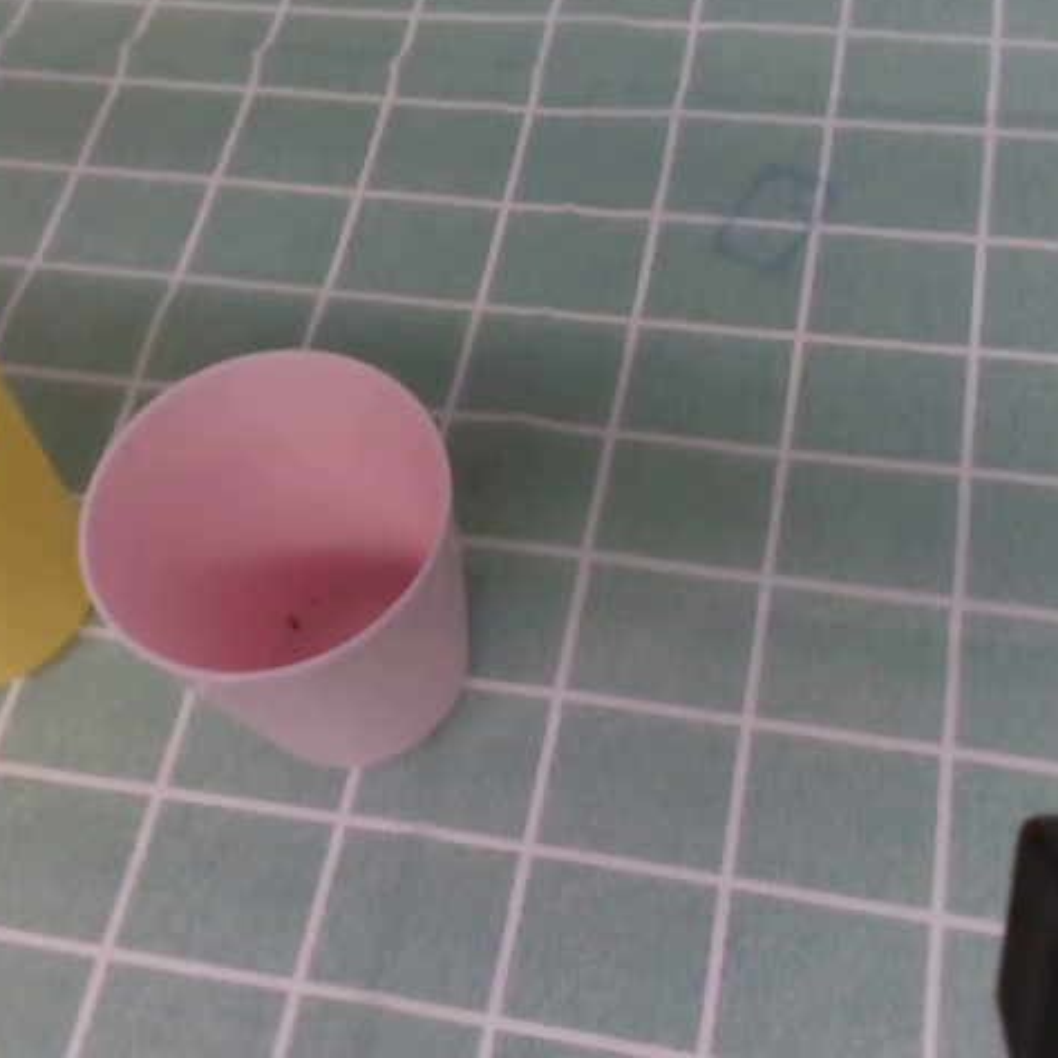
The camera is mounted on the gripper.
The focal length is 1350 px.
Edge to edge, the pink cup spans 7.6 cm.
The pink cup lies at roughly 35.3 cm from the camera.
